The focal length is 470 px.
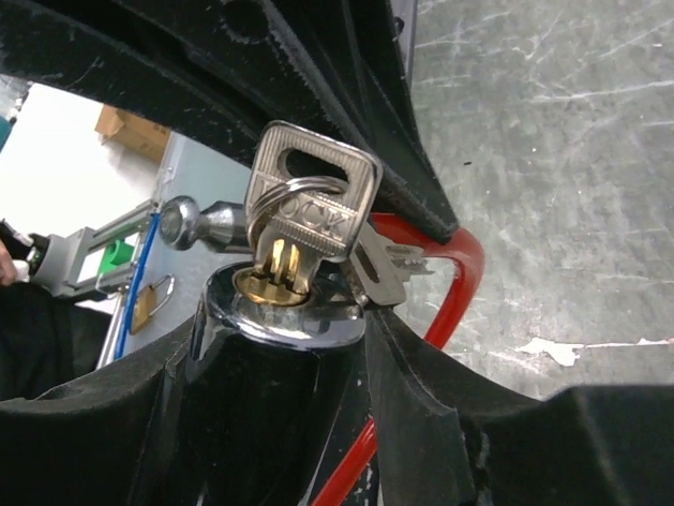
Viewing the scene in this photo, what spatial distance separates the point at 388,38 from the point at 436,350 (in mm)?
88

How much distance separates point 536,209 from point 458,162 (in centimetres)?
8.8

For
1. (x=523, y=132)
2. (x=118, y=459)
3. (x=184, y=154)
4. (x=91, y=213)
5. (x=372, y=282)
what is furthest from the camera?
(x=91, y=213)

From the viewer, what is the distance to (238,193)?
63.9cm

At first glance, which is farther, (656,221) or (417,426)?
(656,221)

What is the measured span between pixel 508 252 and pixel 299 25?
26.7cm

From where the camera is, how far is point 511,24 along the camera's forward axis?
419mm

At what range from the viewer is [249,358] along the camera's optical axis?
0.10m

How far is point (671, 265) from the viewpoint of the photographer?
0.871 feet

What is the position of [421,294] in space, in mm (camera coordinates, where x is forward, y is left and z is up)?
(371, -66, -33)

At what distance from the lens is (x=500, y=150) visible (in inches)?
14.72

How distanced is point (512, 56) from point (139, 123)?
8.369ft

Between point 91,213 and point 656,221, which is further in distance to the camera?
point 91,213

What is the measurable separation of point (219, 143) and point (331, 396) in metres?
0.07

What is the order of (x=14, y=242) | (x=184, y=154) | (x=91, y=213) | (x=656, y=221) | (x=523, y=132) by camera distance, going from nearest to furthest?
(x=656, y=221) → (x=523, y=132) → (x=184, y=154) → (x=14, y=242) → (x=91, y=213)

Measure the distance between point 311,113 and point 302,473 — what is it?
88mm

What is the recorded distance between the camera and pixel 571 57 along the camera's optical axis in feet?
1.19

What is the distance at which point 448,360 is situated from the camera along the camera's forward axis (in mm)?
95

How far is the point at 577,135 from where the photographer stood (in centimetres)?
33.4

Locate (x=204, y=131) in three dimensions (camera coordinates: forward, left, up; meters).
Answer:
(0.109, 0.032, 0.029)

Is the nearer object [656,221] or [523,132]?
[656,221]

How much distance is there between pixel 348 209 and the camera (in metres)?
0.11

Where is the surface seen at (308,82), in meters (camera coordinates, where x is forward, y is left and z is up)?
(0.101, 0.006, 0.037)
